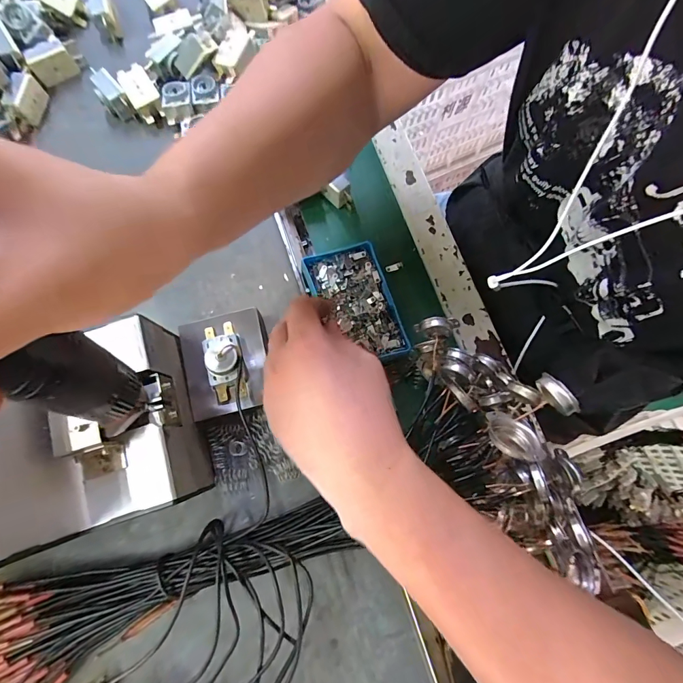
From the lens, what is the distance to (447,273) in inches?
15.32

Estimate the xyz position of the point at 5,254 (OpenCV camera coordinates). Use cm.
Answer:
(-8.4, -2.2, 9.6)

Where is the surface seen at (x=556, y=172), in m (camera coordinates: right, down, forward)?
(0.153, -0.121, 0.275)

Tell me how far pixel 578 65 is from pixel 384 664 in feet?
1.37

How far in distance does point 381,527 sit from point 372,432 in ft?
0.16

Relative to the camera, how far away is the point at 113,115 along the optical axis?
0.39 m

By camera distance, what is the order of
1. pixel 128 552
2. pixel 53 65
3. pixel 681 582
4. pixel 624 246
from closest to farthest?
pixel 624 246
pixel 128 552
pixel 53 65
pixel 681 582

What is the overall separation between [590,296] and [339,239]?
0.23m

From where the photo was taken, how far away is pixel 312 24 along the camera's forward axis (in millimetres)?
248

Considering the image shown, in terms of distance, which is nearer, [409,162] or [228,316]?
[228,316]

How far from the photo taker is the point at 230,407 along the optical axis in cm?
30.1

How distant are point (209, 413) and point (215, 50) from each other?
0.34 meters

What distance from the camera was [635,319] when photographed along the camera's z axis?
0.25 metres

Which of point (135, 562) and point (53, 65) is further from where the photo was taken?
point (53, 65)

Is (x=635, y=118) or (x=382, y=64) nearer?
(x=635, y=118)

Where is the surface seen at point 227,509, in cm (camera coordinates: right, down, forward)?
(-9.1, 13.4, 30.7)

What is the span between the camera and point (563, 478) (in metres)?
0.26

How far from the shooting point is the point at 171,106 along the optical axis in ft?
1.19

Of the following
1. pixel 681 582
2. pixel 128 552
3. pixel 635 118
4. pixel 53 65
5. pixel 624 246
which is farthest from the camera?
pixel 681 582

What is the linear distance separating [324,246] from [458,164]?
0.67 m

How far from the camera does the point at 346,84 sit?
0.769 feet

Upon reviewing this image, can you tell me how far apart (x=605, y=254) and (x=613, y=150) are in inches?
2.55

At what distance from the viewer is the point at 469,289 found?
0.38m
